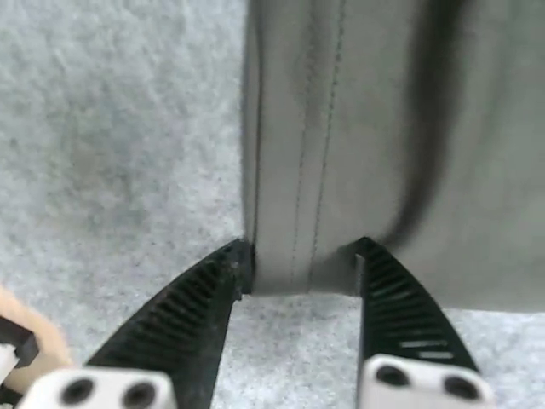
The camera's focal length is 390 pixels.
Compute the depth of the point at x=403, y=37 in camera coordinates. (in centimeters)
8.7 cm
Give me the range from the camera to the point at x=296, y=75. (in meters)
0.093 m
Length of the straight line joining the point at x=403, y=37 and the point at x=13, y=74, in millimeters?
98 mm
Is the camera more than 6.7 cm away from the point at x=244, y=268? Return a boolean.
True
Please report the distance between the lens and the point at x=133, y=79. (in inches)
3.9 in
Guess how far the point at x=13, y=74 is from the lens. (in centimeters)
10.1 cm
